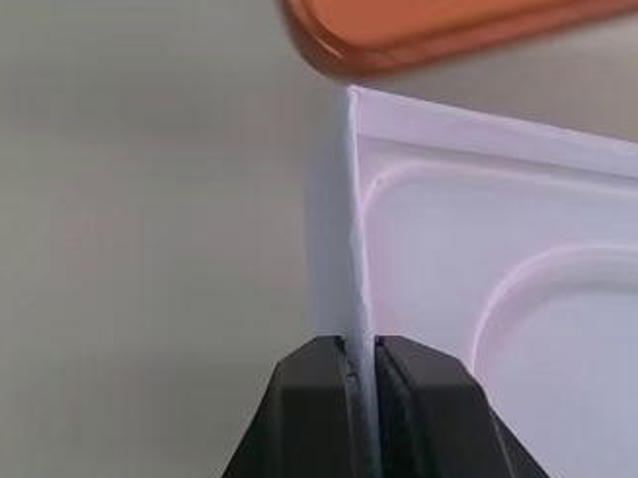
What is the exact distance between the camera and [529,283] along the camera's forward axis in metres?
0.122

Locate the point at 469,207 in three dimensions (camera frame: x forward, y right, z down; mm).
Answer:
(122, 23, -5)

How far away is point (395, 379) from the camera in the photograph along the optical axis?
79mm

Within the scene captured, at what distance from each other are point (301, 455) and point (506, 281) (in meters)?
0.061

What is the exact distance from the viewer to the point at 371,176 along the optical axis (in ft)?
0.385

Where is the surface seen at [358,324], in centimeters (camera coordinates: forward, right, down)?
(9.4, 0.5, 1.1)

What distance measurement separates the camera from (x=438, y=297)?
11.3cm

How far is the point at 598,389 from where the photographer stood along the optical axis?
0.120 m

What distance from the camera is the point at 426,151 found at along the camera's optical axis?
12.3 cm

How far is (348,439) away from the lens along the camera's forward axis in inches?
2.76

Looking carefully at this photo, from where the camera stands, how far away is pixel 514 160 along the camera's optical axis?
0.130 metres

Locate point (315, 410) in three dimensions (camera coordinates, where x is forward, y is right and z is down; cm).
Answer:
(7.3, 0.0, 1.7)

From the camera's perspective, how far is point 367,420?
3.28 inches

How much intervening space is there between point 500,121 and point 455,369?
57 millimetres
